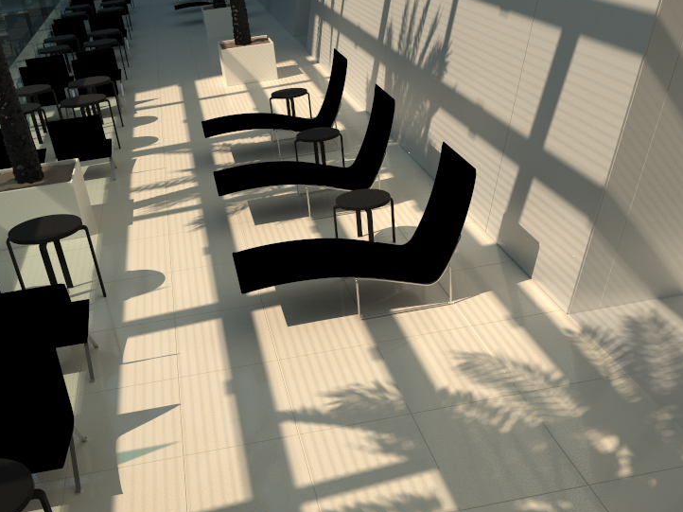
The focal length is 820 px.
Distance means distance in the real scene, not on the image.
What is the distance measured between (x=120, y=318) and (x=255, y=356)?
1664 mm

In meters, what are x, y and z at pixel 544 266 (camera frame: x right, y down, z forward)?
(1.79, 0.10, 7.50)

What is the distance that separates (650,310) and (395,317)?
211cm

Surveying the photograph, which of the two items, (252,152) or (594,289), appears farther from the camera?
(252,152)

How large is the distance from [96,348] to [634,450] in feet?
14.9

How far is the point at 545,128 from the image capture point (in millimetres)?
7753

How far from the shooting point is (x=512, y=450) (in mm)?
5311

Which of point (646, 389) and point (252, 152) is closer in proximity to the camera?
point (646, 389)

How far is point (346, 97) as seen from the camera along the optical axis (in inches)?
595

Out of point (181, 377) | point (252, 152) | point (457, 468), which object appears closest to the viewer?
point (457, 468)

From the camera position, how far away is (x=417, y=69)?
1156cm

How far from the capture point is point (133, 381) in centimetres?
663

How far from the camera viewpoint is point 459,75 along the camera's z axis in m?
10.0

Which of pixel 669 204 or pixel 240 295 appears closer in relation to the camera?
pixel 669 204

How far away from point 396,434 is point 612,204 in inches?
103

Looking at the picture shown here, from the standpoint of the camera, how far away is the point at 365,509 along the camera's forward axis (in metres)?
4.88

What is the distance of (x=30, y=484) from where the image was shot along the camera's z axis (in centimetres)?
415

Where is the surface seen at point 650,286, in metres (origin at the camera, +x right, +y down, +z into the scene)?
(2.59, 0.26, 7.07)

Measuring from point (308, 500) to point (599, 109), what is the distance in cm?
389

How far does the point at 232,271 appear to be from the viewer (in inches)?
338

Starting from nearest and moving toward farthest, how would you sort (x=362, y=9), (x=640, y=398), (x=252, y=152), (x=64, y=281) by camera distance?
(x=640, y=398), (x=64, y=281), (x=252, y=152), (x=362, y=9)

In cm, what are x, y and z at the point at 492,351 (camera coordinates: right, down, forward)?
(120, 75, 656)

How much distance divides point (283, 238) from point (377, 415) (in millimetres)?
3769
